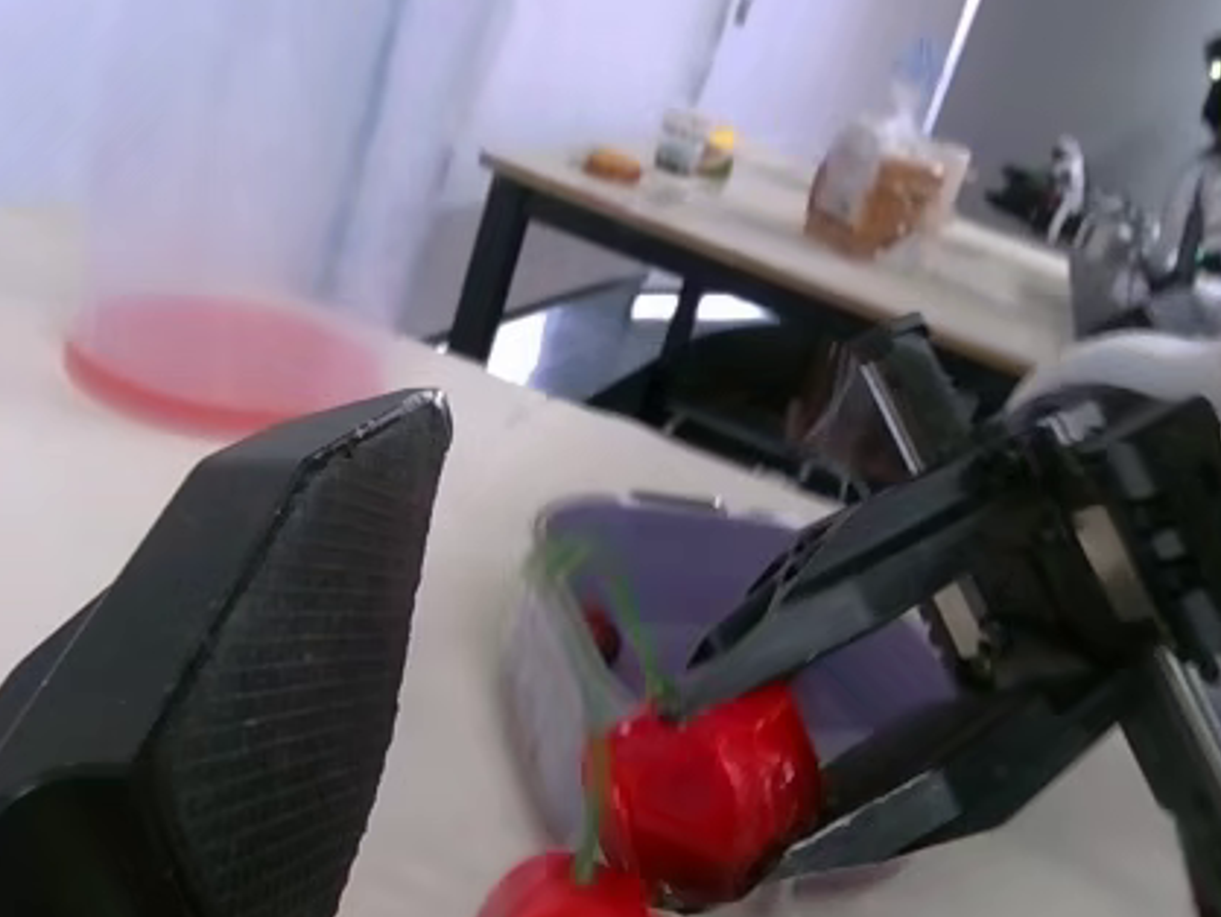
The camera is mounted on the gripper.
The span of the red cherry @ 711,795 from edge to edge is 2.4 cm.
